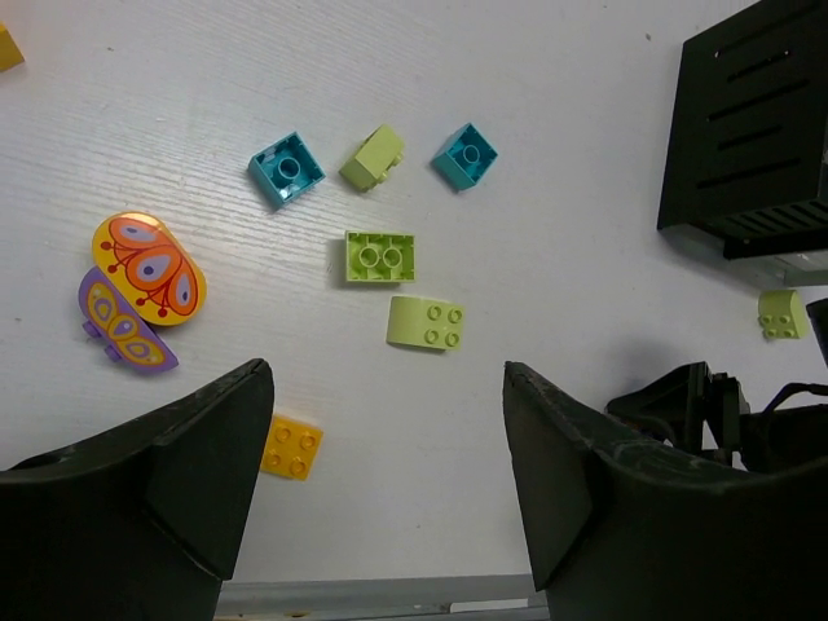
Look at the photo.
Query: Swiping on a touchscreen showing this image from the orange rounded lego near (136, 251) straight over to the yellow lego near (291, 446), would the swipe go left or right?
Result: Right.
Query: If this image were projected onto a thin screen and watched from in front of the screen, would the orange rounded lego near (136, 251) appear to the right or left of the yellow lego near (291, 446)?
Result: Left.
